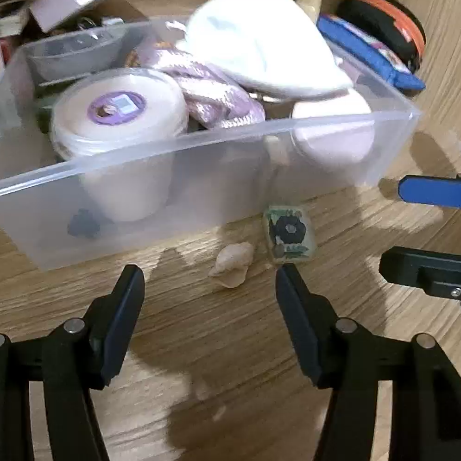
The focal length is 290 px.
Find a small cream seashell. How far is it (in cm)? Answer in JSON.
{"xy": [235, 258], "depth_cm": 14.5}
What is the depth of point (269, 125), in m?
0.115
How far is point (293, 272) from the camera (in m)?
0.103
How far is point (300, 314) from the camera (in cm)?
8.3
